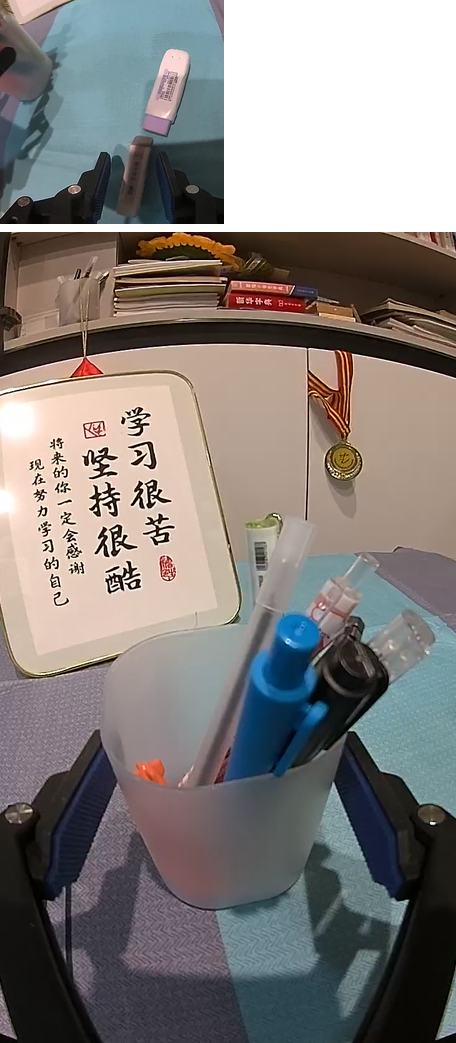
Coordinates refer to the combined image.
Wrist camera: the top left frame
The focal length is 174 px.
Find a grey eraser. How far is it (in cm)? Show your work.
Location: (135, 174)
Edge pixels: (123, 174), (145, 178)
Apparent size = √((145 − 123)² + (178 − 174)²) = 22 px
Physical size ≈ 1.6 cm
Distance from the camera = focal length × physical size / apparent size = 174 × 1.6 / 22 = 12.7 cm
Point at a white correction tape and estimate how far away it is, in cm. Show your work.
Location: (167, 88)
Edge pixels: (153, 86), (182, 96)
Apparent size = √((182 − 153)² + (96 − 86)²) = 31 px
Physical size ≈ 2.5 cm
Distance from the camera = focal length × physical size / apparent size = 174 × 2.5 / 31 = 14.0 cm
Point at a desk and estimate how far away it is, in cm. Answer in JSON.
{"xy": [108, 46], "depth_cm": 19.2}
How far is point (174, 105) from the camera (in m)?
0.133
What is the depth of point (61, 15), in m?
0.252
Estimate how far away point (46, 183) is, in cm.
14.4
